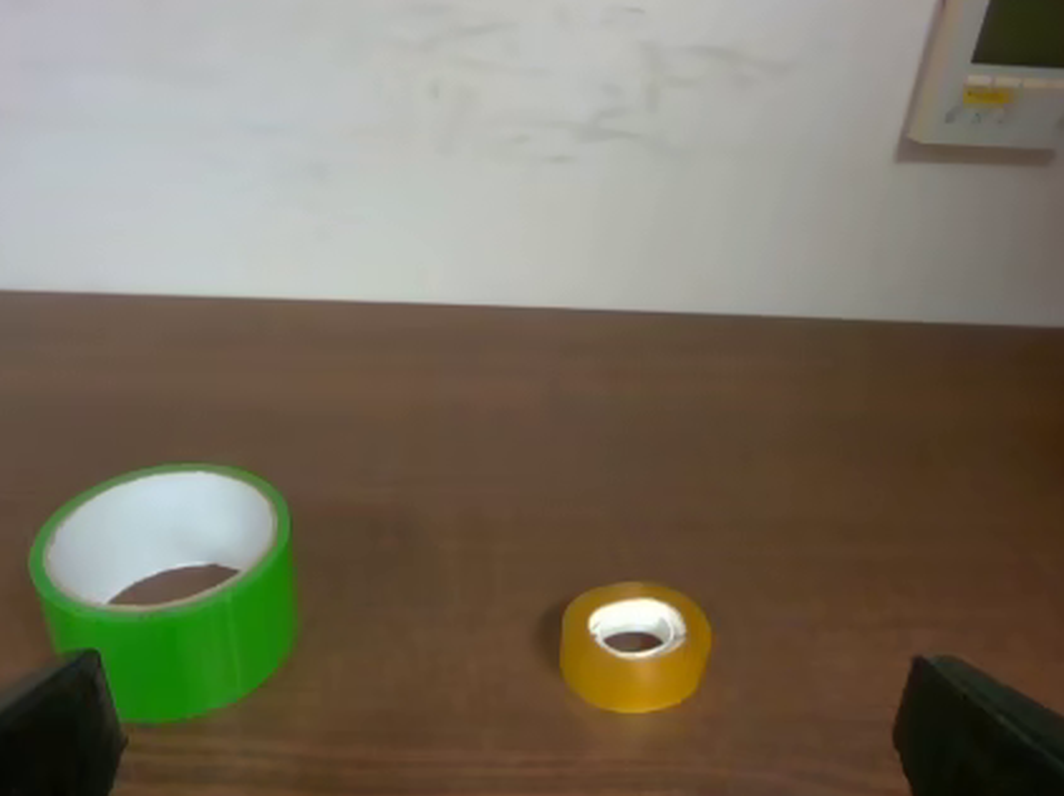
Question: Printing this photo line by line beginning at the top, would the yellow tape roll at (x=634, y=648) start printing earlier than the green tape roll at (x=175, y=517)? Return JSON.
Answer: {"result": "no"}

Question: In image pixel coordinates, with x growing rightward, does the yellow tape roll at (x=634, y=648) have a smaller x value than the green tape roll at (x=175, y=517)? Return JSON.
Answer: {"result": "no"}

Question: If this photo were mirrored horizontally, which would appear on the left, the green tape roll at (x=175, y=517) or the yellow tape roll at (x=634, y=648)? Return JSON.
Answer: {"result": "the yellow tape roll"}

